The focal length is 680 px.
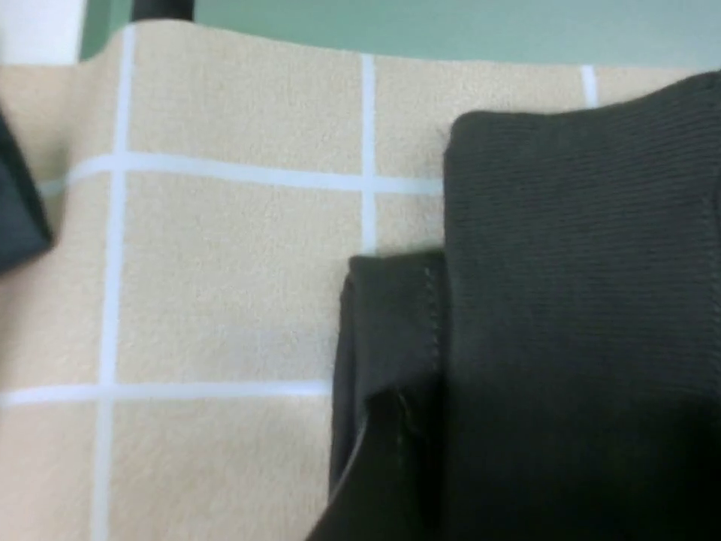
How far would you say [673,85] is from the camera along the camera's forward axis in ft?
0.39

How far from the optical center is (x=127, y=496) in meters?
0.11

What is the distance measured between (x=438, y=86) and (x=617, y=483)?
0.266 feet

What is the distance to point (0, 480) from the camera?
4.47 inches

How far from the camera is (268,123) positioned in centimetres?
13.1

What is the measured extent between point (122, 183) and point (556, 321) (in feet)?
0.26

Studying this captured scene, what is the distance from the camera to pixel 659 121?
117 mm

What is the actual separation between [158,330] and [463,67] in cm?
8.0

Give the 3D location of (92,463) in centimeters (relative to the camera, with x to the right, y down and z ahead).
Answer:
(-4.6, 3.3, 11.3)

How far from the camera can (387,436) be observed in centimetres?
10.0

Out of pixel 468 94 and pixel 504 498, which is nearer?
pixel 504 498

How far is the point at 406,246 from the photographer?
13.1cm

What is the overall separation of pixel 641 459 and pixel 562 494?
0.01 metres

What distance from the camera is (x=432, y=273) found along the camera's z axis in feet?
0.39

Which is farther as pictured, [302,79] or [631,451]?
[302,79]

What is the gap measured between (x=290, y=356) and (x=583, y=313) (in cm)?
5.1

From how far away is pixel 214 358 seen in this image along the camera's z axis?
120 mm

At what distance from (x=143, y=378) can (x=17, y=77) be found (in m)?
0.07

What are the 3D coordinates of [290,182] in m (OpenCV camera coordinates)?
(-0.013, -0.017, 0.130)

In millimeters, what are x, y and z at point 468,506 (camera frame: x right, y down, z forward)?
(14, 30, 87)
